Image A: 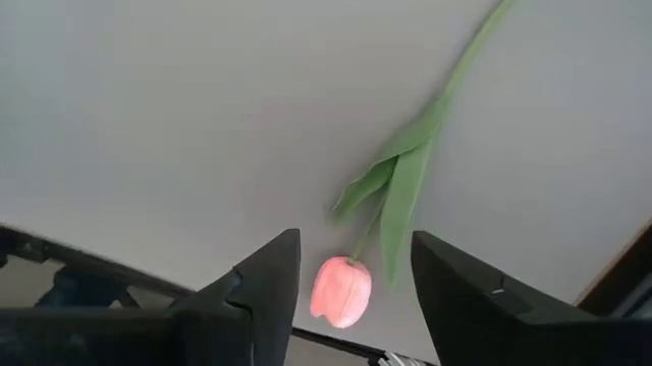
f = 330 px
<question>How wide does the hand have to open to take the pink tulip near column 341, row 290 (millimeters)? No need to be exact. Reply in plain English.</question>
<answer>I'd put it at 37 mm.</answer>
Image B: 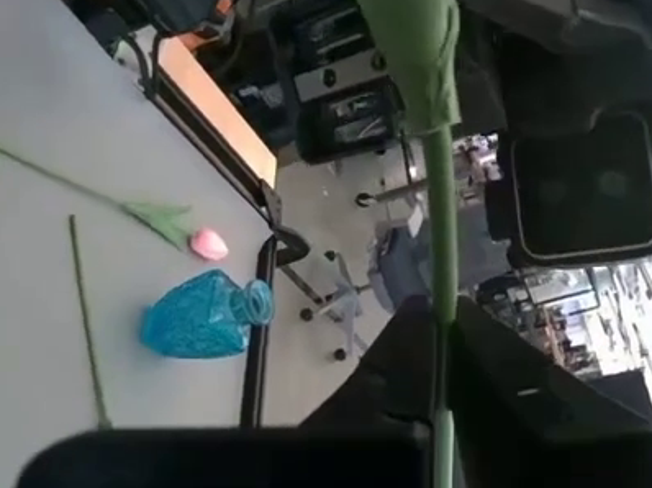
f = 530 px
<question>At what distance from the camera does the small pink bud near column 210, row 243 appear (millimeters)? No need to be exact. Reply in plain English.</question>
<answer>It's 642 mm away.</answer>
